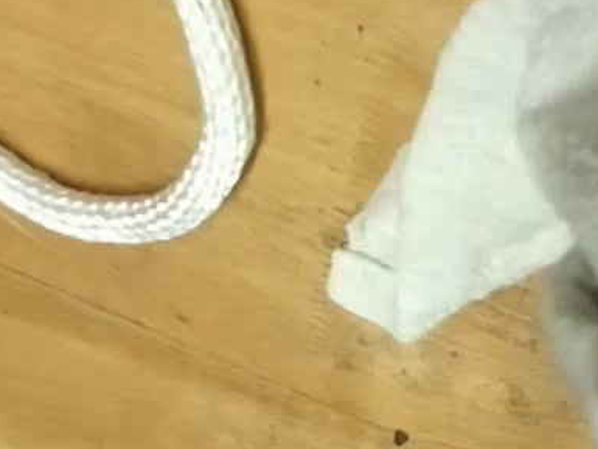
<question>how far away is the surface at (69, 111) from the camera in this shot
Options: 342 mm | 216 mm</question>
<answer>342 mm</answer>
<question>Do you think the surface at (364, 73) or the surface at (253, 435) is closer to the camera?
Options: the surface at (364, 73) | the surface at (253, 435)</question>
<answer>the surface at (364, 73)</answer>
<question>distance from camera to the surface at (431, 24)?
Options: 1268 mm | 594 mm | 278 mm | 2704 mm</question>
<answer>278 mm</answer>
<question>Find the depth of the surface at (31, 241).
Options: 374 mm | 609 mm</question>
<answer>374 mm</answer>
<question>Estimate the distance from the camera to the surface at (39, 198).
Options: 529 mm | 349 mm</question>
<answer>349 mm</answer>
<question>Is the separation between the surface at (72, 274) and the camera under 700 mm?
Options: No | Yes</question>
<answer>Yes</answer>
